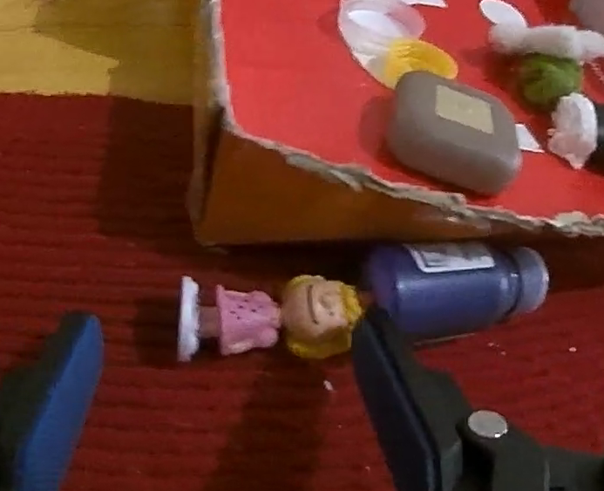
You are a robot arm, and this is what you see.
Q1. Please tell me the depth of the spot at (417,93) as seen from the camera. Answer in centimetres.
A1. About 17.8 cm

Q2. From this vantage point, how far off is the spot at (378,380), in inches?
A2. About 4.0 in

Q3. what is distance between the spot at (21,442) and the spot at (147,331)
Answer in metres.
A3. About 0.065 m

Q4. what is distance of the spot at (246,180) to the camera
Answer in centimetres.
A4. About 12.4 cm

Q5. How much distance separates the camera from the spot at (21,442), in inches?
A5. About 2.7 in

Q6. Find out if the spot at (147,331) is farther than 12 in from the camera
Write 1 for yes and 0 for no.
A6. 0

